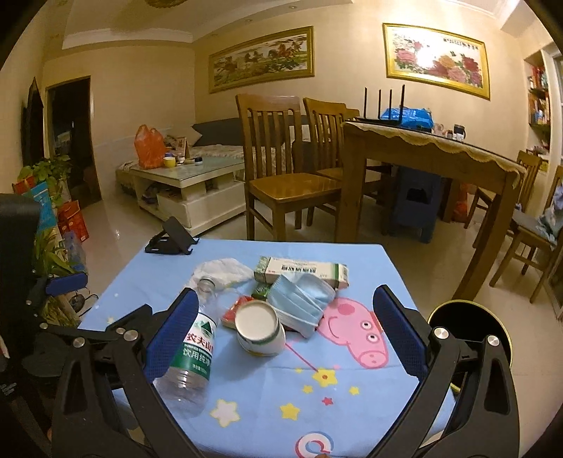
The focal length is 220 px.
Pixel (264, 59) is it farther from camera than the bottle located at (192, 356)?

Yes

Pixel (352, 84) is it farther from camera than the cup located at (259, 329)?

Yes

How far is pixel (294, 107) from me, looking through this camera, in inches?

Approximately 48.5 in.

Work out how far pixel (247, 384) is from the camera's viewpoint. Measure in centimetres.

22.4 cm, roughly.

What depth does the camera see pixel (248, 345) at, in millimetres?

It's about 240 mm away.

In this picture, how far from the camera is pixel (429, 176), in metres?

Close to 1.228 m.

